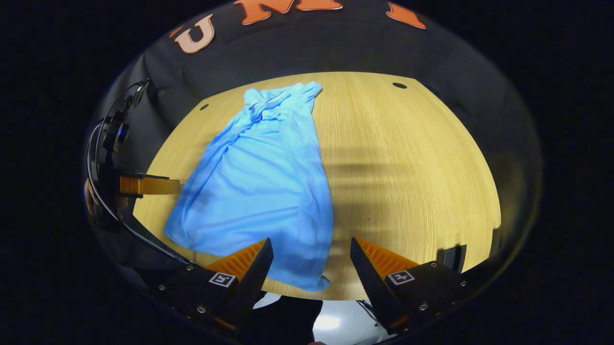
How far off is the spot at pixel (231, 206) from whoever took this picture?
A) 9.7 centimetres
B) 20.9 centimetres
B
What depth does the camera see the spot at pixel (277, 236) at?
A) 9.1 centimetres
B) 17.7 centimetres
B
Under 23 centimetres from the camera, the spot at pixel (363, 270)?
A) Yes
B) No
A
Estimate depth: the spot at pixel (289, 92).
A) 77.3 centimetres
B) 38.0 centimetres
B
